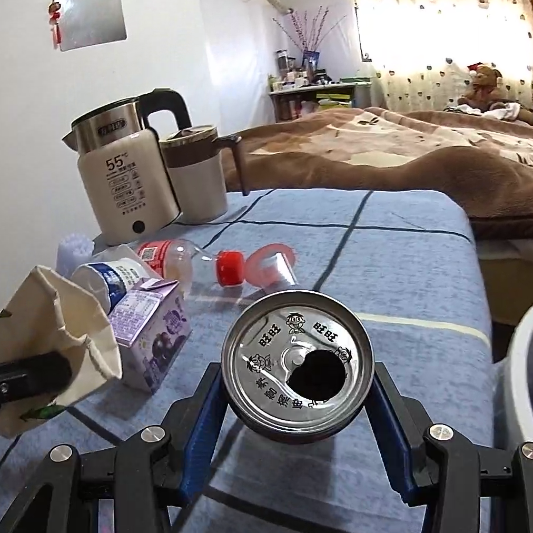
Operator: Does the can at column 296, row 355 surpass 100 mm in width?
(A) Yes
(B) No
Robot: B
Operator: how far away is the kettle at column 130, row 191 from the can at column 296, row 355
(A) 88 mm
(B) 255 mm
(C) 149 mm
(D) 436 mm
Robot: D
Operator: In this picture, how far from the camera is the kettle?
(A) 420 mm
(B) 129 mm
(C) 233 mm
(D) 71 mm
Robot: A
Operator: What distance is the can at column 296, row 355 from the camera at?
(A) 23 mm
(B) 98 mm
(C) 38 mm
(D) 61 mm
Robot: B
